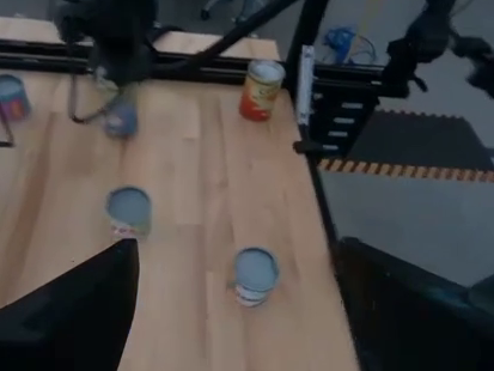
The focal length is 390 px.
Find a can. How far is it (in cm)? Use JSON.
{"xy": [264, 75], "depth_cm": 70.2}
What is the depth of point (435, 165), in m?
2.016
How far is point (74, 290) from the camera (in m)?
0.071
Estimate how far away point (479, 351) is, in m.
0.060
